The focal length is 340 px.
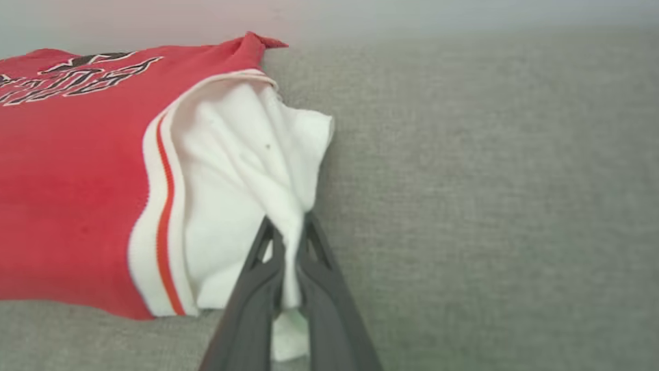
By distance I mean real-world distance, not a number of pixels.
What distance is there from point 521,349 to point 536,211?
0.052 meters

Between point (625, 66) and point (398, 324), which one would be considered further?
point (625, 66)

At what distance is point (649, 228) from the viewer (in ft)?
0.423

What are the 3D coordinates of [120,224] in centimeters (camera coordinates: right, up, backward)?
(-7.3, -1.4, -10.9)

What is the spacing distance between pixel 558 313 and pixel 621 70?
146 mm

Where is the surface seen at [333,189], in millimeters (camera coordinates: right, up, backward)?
(1, -1, -144)

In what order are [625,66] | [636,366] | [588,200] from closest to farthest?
1. [636,366]
2. [588,200]
3. [625,66]

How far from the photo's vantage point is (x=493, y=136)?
0.158 metres

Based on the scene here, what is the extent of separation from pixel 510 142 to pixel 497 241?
0.169 ft

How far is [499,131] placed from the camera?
0.525 feet

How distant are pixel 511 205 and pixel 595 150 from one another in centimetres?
5.0

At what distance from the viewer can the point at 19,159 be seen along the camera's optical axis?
0.130 m

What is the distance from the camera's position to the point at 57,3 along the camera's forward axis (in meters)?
0.331

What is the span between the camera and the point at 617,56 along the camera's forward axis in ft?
0.638

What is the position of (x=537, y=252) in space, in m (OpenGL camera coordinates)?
(0.072, -0.024, -0.124)

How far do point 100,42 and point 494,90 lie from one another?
422 millimetres

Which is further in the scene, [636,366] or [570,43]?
[570,43]

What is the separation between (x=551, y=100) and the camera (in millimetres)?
172

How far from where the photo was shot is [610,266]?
0.397 feet

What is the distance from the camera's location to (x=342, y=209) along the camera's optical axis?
0.452 ft

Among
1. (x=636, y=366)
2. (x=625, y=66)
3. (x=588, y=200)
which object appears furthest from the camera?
(x=625, y=66)

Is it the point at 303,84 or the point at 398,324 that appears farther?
the point at 303,84

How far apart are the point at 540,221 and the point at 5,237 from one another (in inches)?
8.07
